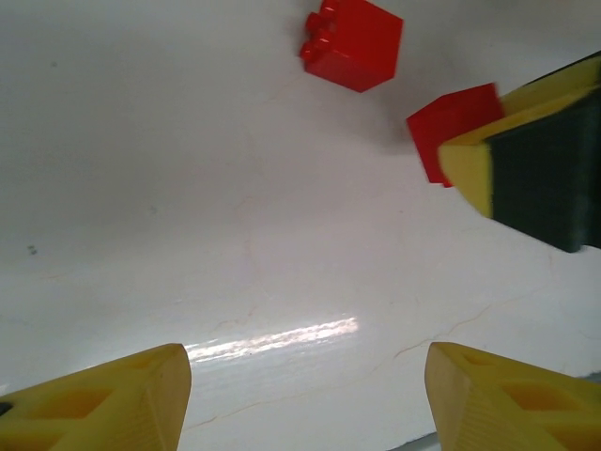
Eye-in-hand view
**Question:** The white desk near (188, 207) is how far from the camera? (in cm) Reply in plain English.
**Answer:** 18.0 centimeters from the camera.

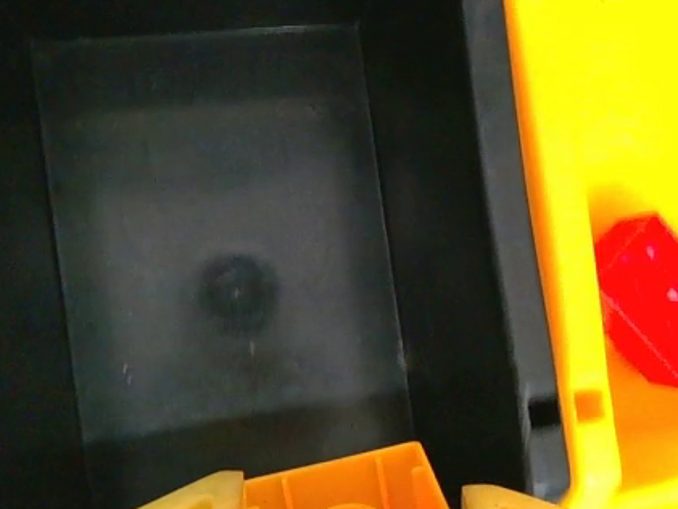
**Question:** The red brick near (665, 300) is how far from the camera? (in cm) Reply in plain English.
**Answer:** 19.2 centimeters from the camera.

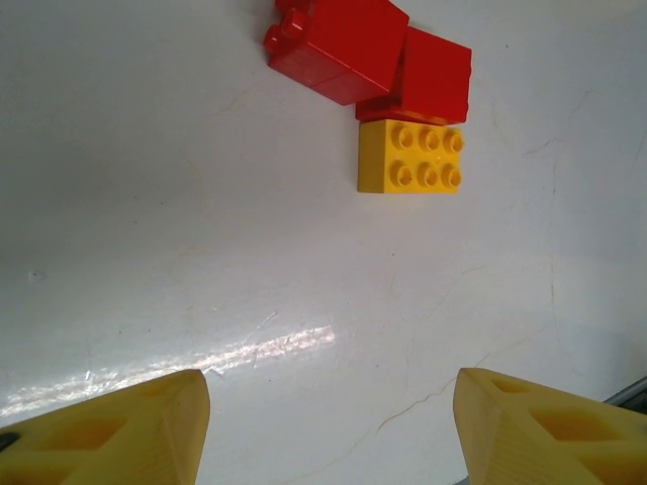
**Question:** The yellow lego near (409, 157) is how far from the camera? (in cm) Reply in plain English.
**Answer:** 17.5 centimeters from the camera.

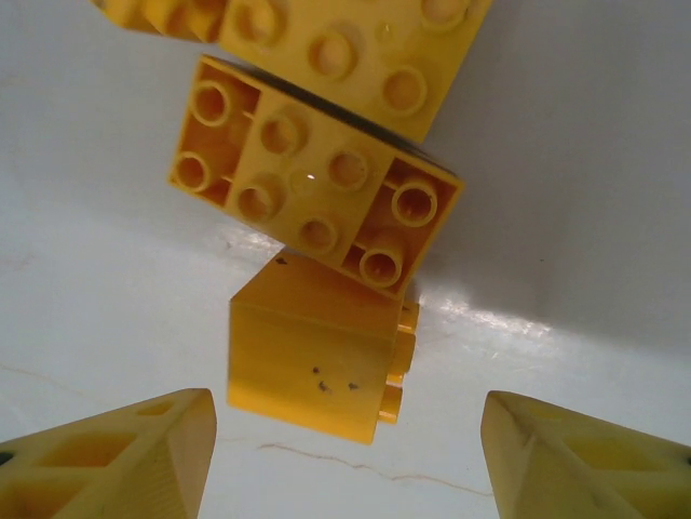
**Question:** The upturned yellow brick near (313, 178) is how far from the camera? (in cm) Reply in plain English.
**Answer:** 9.3 centimeters from the camera.

